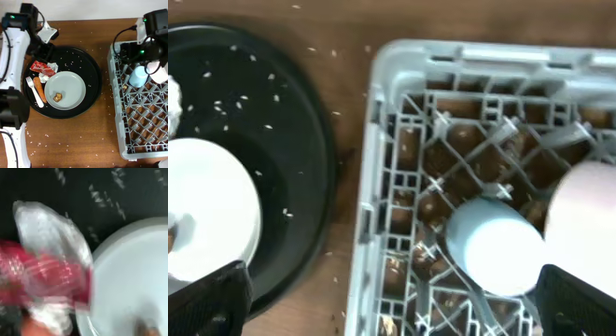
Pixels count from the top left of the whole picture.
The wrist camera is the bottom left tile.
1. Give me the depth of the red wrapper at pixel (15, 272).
~22.3 centimetres
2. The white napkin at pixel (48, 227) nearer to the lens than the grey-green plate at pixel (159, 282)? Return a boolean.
true
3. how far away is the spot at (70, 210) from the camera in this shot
~22.9 centimetres
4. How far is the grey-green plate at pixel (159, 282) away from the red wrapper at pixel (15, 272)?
~16.8 centimetres
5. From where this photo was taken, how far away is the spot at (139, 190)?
~23.3 centimetres
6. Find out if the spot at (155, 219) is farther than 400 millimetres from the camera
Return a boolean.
false
